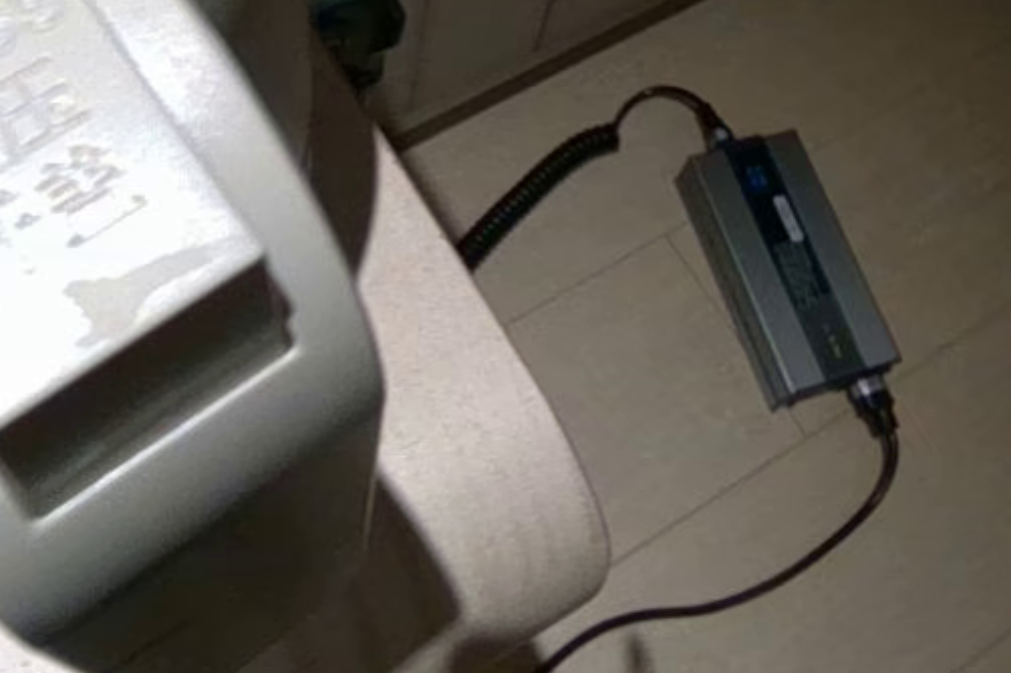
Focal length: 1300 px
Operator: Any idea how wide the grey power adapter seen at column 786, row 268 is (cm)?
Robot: I'd put it at 11.1 centimetres.
